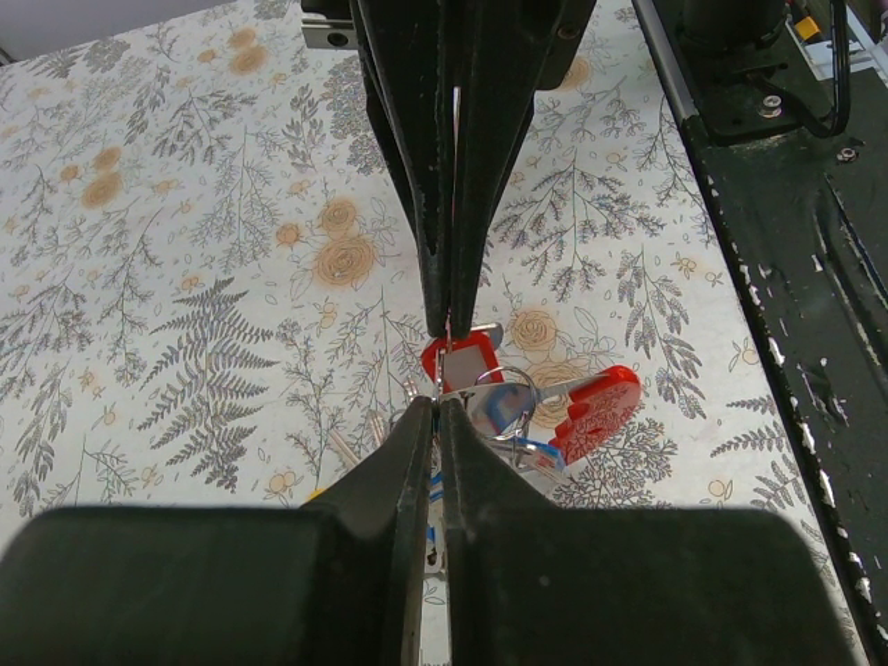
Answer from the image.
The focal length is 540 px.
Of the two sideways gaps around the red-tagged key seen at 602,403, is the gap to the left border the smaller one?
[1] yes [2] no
2
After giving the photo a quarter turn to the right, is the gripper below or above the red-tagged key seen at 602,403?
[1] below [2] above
2
